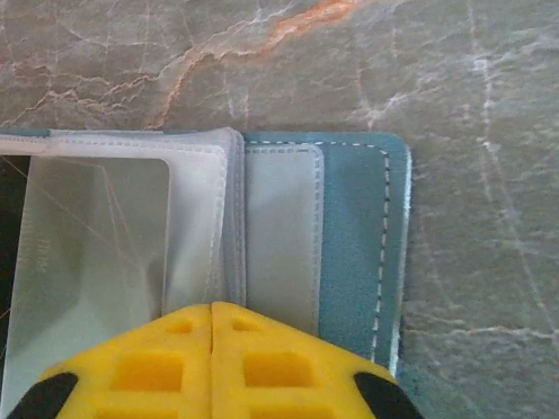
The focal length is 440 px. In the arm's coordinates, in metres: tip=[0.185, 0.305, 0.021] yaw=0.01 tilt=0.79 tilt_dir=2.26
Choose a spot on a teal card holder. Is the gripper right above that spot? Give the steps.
Teal card holder: at (362, 231)
Going straight down, the gripper lands at: (233, 318)
Offset right in the image ≈ 0.030 m
Offset up in the image ≈ 0.021 m
Image right, in the arm's axes = (cos(yaw), sin(yaw)) = (cos(0.01), sin(0.01)) = (1.000, 0.010)
Image up, in the arm's axes = (-sin(yaw), cos(yaw)) = (-0.010, 1.000)
Move = offset right × image right + offset up × image up = 0.030 × (1.000, 0.010) + 0.021 × (-0.010, 1.000) = (0.030, 0.021) m
Target = tip + move = (0.185, 0.305) + (0.030, 0.021) = (0.215, 0.326) m
Distance to move = √(0.030² + 0.021²) = 0.037 m
Lined up (within 0.02 m)? 0.037 ≥ 0.02, so no
